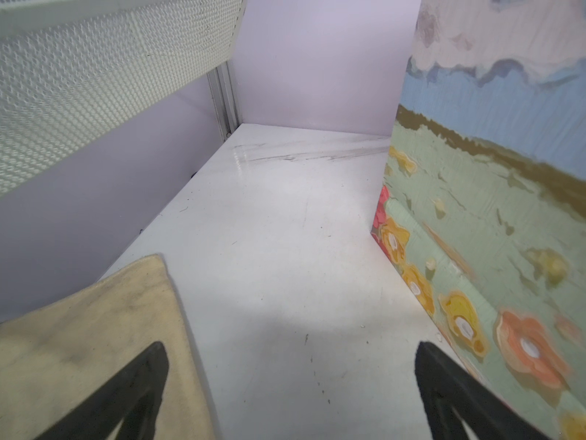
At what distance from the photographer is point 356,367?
0.171 m

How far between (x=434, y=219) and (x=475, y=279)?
1.64 inches

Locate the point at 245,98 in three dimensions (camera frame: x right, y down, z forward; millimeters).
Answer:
(-86, -207, 450)

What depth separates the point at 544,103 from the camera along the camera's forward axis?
9.6 cm

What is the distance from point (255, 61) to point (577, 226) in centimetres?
43.0

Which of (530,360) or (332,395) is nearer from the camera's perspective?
(530,360)

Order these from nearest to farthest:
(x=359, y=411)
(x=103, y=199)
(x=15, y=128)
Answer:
(x=15, y=128) < (x=359, y=411) < (x=103, y=199)

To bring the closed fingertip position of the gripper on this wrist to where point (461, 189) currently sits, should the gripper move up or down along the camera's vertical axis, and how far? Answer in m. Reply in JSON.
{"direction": "up", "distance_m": 0.066}

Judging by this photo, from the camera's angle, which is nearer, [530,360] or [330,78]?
[530,360]

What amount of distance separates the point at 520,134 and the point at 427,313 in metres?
0.138

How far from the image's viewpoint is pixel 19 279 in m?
0.211

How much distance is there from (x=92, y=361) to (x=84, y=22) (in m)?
0.196

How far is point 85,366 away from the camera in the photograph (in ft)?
0.579

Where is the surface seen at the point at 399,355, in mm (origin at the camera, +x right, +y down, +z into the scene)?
(75, 89, 175)

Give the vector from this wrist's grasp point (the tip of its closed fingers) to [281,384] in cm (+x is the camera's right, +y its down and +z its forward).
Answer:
(-0.7, 5.3, 7.2)

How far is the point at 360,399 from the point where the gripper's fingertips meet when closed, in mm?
96

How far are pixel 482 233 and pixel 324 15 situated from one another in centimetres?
34.1

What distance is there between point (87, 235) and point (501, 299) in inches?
13.70

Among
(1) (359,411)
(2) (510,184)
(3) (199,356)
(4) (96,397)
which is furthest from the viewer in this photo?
(3) (199,356)

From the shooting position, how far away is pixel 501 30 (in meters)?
0.099

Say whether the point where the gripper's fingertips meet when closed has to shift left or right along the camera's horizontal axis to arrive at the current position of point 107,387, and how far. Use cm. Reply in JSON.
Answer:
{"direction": "left", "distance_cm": 5.3}

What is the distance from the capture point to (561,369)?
0.378ft

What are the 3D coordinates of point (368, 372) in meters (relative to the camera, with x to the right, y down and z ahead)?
(0.051, 0.097, 0.168)

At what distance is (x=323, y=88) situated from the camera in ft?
1.304

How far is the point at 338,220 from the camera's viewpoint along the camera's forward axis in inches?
10.46

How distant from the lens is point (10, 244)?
204mm
